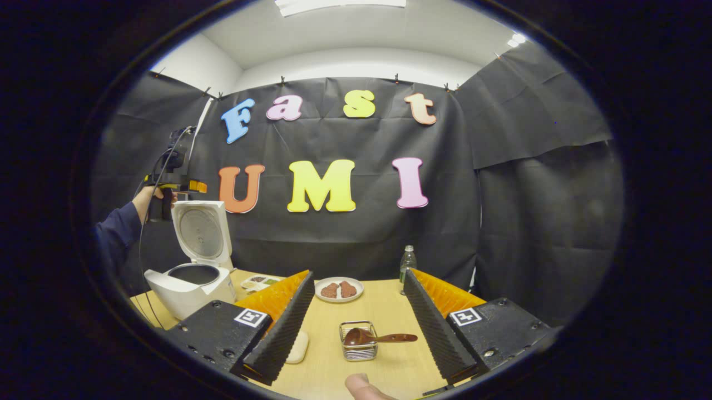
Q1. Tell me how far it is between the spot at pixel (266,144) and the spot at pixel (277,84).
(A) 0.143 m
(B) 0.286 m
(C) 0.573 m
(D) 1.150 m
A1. C

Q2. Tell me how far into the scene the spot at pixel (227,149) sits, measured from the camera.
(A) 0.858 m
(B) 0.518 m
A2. A

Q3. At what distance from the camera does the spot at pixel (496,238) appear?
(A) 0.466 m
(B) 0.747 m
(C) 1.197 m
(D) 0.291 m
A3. B

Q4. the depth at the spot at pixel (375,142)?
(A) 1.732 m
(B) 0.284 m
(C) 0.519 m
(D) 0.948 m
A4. D

